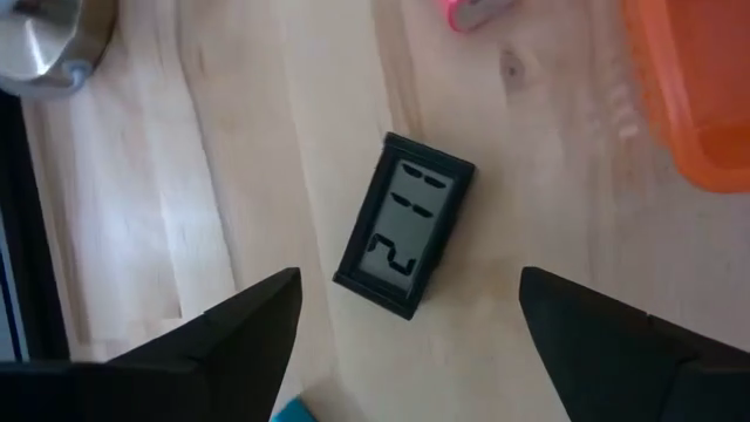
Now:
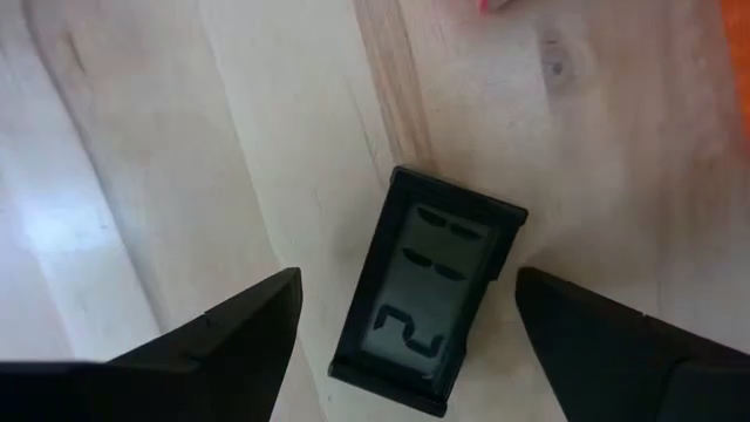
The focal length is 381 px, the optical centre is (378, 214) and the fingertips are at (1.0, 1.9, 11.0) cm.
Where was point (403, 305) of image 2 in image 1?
[389, 234]
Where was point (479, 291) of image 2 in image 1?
[445, 228]
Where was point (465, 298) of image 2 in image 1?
[432, 231]
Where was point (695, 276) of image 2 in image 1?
[619, 225]
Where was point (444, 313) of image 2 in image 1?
[417, 242]
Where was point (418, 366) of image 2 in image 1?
[397, 282]
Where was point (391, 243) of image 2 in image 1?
[384, 188]
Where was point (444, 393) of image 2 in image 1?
[413, 302]
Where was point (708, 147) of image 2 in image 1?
[625, 128]
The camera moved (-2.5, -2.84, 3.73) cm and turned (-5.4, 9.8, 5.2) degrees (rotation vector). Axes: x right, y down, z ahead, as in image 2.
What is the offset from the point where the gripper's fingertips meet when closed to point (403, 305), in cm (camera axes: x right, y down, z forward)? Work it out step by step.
Same point in image 1: (389, 234)
Lens distortion: small
Corrected for the turn = (389, 234) rotated by (5.4, -9.8, -5.2) degrees = (324, 200)
Disparity in y = 200 - 305 = -105 px
Pixels from centre = 200 - 214 = -14 px
Depth = (focal length · move down - pixels from centre · move ahead) / disparity = (381 · (-2.84) - (-14) · 3.73) / (-105) = (-1082.04 - (-52.22)) / (-105) = -1029.82 / (-105) = 9.8 cm
Right of the camera = (x - centre x) · depth / focal length = (403 - 378) · 9.8 / 381 = 0.6 cm
Down from the camera = (y - centre y) · depth / focal length = (305 - 214) · 9.8 / 381 = 2.3 cm
From the fingertips = (right, down, depth) - fingertips = (0.6, 2.3, 9.8) - (1.0, 1.9, 11.0) = (-0.4, 0.4, -1.2) cm
Between the fingers? yes
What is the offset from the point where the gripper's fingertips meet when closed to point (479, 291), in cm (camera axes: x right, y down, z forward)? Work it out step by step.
Same point in image 1: (445, 228)
Lens distortion: small
Corrected for the turn = (445, 228) rotated by (5.4, -9.8, -5.2) degrees = (379, 189)
Disparity in y = 189 - 291 = -102 px
Pixels from centre = 189 - 214 = -25 px
Depth = (focal length · move down - pixels from centre · move ahead) / disparity = (381 · (-2.84) - (-25) · 3.73) / (-102) = (-1082.04 - (-93.25)) / (-102) = -988.79 / (-102) = 9.7 cm
Right of the camera = (x - centre x) · depth / focal length = (479 - 378) · 9.7 / 381 = 2.6 cm
Down from the camera = (y - centre y) · depth / focal length = (291 - 214) · 9.7 / 381 = 2.0 cm
From the fingertips = (right, down, depth) - fingertips = (2.6, 2.0, 9.7) - (1.0, 1.9, 11.0) = (1.6, 0.1, -1.3) cm
Between the fingers? yes
